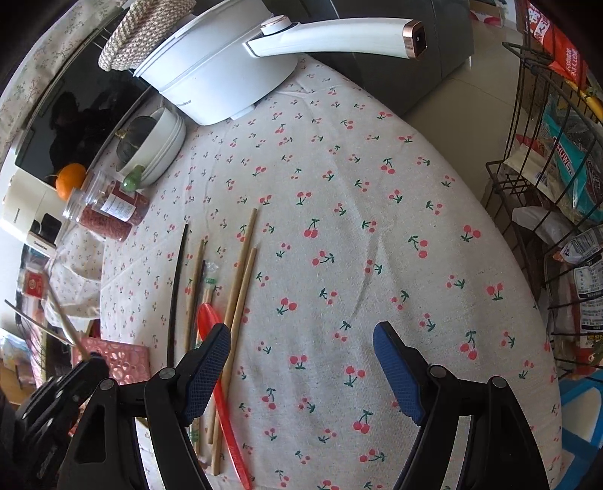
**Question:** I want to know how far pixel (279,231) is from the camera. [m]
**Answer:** 0.204 m

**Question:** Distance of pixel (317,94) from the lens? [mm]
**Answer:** 245 mm

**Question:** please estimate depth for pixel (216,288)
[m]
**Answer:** 0.216 m

